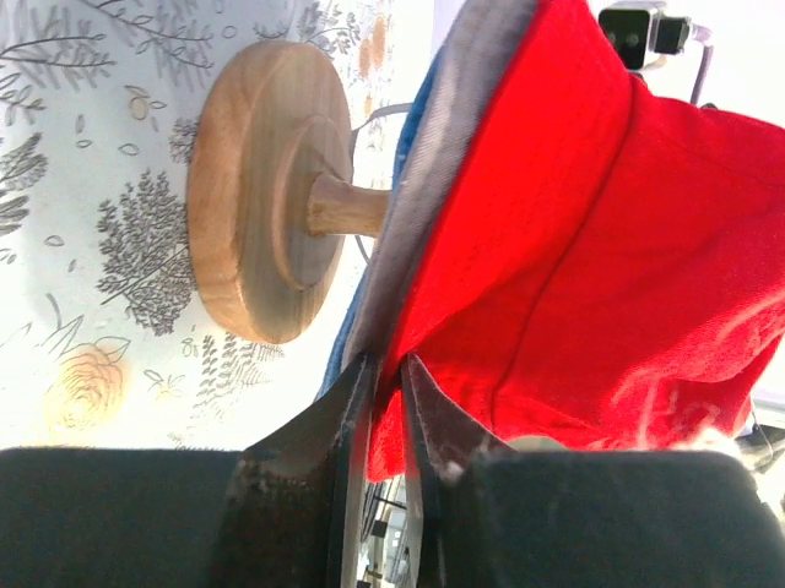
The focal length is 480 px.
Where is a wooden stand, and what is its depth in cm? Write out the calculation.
Pixel: (274, 202)
Opposite edges: (288, 43), (288, 341)
Size in pixels = 341 - 43 = 298 px
Physical size ≈ 14.6 cm
Distance = focal length · physical size / size in pixels = 480 · 14.6 / 298 = 23.5 cm
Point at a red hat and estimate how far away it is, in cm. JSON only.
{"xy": [595, 306], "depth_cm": 17.2}
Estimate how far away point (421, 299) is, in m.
0.14
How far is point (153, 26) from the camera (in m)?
0.16
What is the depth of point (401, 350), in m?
0.14
